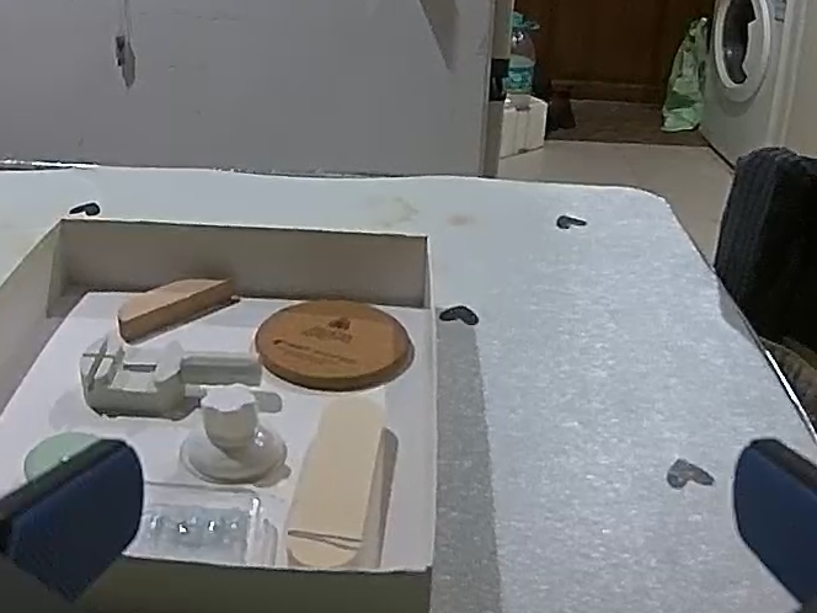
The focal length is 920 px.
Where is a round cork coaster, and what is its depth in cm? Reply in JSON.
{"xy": [340, 346], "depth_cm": 57.6}
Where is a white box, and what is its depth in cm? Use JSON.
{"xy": [5, 385], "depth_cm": 51.4}
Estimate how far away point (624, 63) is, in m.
3.56
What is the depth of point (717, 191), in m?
2.94
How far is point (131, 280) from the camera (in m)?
0.64
